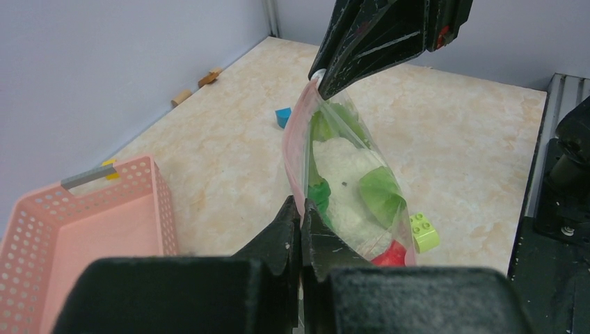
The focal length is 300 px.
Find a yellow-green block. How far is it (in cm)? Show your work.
Location: (426, 240)
Endpoints: (421, 213), (428, 250)
Span in the image = sqrt((428 - 421)^2 + (250 - 213)^2) = 38 px
Actual span ≈ 5.1 cm
Distance from the camera = focal length * actual span / span in the image = 300 * 5.1 / 38 = 40.3 cm
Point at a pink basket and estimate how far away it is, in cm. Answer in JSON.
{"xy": [70, 229], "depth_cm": 50.7}
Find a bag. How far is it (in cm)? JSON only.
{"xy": [337, 168], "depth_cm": 22.7}
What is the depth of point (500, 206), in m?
0.443
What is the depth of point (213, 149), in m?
0.597
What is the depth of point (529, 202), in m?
0.437
